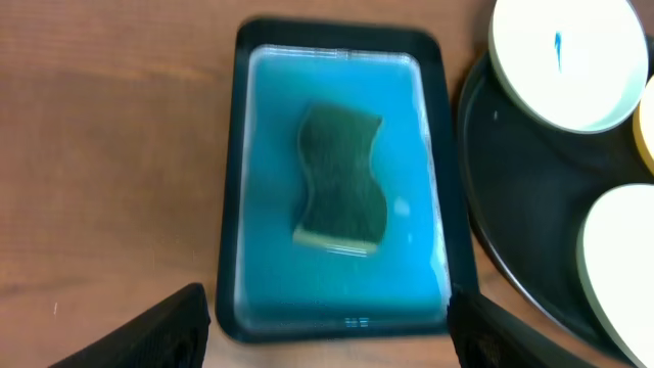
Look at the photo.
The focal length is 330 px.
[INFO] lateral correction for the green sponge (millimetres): right 9
